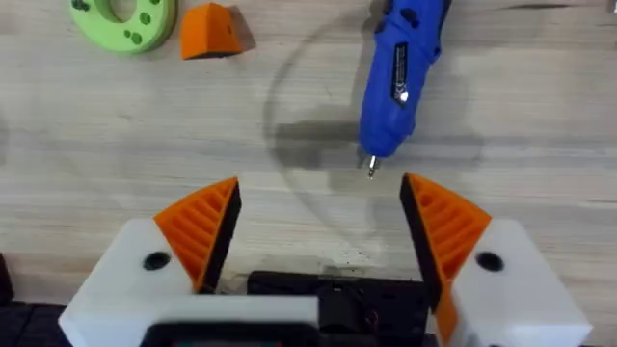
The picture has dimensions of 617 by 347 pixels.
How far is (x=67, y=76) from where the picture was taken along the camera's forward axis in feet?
1.13

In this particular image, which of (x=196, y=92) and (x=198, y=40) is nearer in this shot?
(x=198, y=40)

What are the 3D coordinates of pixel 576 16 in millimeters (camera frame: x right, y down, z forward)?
(220, -126, 293)

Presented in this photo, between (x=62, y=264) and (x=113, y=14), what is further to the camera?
(x=62, y=264)

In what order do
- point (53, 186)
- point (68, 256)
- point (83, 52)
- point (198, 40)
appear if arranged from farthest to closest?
point (68, 256), point (53, 186), point (83, 52), point (198, 40)

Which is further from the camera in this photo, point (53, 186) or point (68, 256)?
point (68, 256)

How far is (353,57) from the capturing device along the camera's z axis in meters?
0.32

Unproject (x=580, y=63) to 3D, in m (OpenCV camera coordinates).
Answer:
(0.231, -0.091, 0.304)

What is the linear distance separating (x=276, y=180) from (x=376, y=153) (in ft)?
0.36

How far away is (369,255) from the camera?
14.94 inches

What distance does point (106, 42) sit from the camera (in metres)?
0.31

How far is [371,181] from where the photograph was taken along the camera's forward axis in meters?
0.35

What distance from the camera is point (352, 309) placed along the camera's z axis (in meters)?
0.35

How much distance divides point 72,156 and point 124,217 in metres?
0.08

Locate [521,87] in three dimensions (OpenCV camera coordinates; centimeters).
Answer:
(18.5, -7.2, 31.4)

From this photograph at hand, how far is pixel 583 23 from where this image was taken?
0.965ft

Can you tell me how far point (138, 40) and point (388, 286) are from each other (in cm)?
34.3

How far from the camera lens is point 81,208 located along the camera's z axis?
389 mm

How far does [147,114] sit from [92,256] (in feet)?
0.63

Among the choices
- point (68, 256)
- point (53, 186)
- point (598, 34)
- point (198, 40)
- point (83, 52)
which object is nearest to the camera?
point (198, 40)

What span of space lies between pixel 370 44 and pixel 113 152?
27.9cm

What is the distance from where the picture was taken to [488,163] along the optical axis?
1.107 ft

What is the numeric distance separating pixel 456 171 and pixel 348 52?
0.504 ft
